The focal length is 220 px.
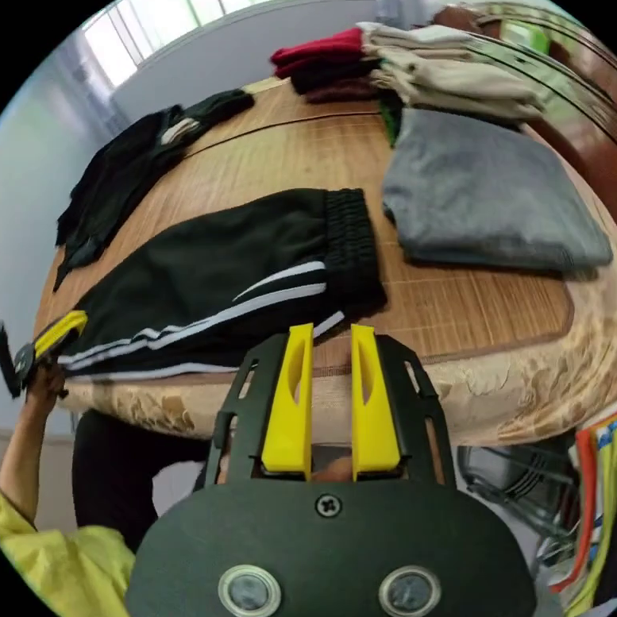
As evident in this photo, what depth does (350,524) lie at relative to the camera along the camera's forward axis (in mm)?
34

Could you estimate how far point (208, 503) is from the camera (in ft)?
0.130

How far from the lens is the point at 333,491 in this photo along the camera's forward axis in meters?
0.042

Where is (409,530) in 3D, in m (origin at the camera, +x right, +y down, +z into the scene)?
(0.022, 0.050, 0.030)

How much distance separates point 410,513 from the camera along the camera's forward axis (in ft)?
0.109

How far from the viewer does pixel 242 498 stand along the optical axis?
4.1 cm

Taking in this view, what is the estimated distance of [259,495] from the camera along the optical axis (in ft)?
0.137

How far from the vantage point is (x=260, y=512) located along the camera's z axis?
3.8cm

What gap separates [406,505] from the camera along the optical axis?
3.5 cm

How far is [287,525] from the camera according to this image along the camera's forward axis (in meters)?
0.035
